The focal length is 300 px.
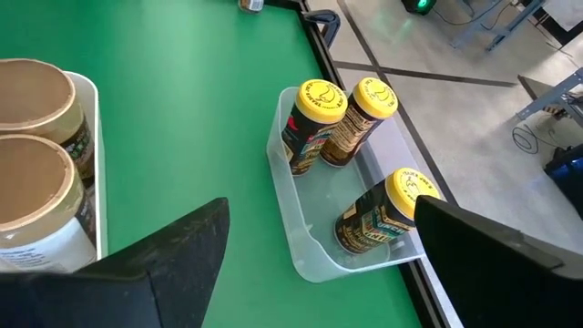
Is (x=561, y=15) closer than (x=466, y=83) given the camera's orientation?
No

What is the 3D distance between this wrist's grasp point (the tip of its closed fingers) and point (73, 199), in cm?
14.4

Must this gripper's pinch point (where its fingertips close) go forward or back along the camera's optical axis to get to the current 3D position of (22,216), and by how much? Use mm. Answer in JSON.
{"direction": "forward", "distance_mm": 39}

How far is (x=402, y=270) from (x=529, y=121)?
2.993 meters

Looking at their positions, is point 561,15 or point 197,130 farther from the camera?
point 561,15

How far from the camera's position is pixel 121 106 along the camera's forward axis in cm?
33.4

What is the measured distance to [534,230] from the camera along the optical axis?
1770 millimetres

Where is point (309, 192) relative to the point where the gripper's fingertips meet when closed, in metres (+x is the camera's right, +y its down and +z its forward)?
(0.012, 0.019, 0.244)

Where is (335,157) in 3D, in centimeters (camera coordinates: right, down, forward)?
(5.7, -0.6, 37.0)

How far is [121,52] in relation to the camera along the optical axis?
14.77 inches

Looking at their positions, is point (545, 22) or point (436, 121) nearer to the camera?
point (436, 121)

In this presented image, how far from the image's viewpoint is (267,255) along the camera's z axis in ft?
0.975

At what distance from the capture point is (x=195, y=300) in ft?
0.270

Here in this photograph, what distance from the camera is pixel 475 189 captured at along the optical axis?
5.856 ft

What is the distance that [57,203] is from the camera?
155 mm

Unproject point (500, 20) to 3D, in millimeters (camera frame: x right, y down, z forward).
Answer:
(2254, -1510, 3131)

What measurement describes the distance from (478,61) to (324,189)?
10.716 feet

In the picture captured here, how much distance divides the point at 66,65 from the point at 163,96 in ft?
0.362

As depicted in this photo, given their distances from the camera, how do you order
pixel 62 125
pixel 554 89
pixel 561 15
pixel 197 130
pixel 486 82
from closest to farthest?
pixel 62 125 < pixel 197 130 < pixel 554 89 < pixel 486 82 < pixel 561 15

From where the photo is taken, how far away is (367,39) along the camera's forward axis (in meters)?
2.374

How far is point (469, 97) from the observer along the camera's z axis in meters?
2.407

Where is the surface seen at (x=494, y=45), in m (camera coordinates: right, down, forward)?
(2.131, -1.216, 3.053)

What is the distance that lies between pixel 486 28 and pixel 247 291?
3.688m

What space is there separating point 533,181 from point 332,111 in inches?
96.25

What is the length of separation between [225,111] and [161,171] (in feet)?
0.379

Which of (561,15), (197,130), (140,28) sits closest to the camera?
(197,130)

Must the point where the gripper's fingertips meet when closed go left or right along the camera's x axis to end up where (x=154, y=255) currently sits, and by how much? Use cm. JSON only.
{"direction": "left", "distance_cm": 4.0}
